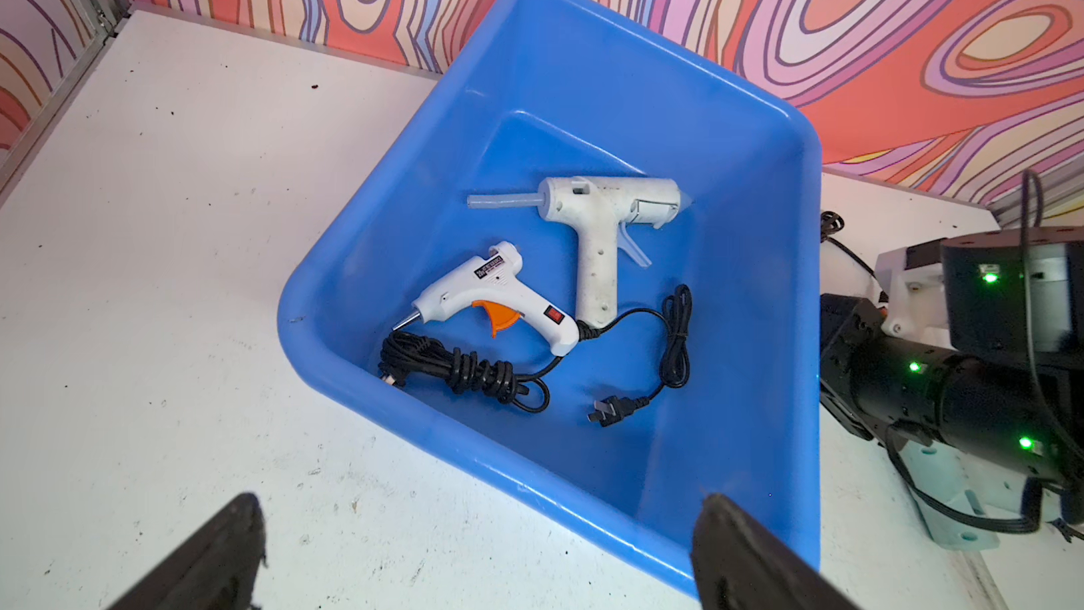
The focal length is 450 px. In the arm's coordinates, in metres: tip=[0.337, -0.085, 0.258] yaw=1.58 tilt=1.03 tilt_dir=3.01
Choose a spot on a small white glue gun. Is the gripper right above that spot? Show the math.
Small white glue gun: pixel (596, 205)
Spot straight below the gripper: (397, 543)
Offset right in the image ≈ 0.160 m
Offset up in the image ≈ 0.260 m
Image right, in the arm's axes = (cos(yaw), sin(yaw)) = (cos(1.58), sin(1.58)) = (-0.009, 1.000)
Image up, in the arm's axes = (-sin(yaw), cos(yaw)) = (-1.000, -0.009)
Move = offset right * image right + offset up * image up = 0.160 * (-0.009, 1.000) + 0.260 * (-1.000, -0.009) = (-0.261, 0.158) m
New position = tip + move = (0.337, -0.085) + (-0.261, 0.158) = (0.076, 0.073) m
Distance to move = sqrt((-0.261)^2 + 0.158^2) = 0.305 m
Lined up (within 0.02 m)? 0.305 >= 0.02, so no
